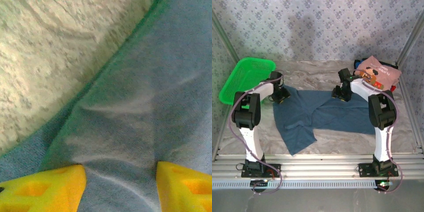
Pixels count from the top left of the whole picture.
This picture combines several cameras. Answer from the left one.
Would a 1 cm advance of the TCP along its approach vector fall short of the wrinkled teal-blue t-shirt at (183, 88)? yes
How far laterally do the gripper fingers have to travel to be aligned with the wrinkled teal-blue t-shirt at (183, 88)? 3.6 cm right
